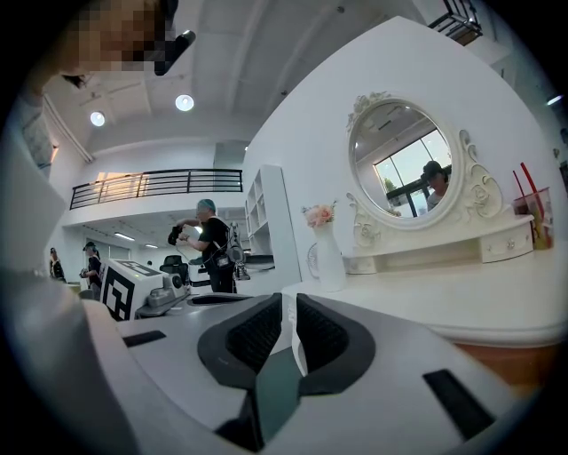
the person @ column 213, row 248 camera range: 1167 millimeters
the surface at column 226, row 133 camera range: 3697 millimeters
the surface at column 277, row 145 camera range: 1480 millimeters
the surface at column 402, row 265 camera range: 427 millimeters
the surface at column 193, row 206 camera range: 3059 millimeters
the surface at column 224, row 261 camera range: 1108 millimeters
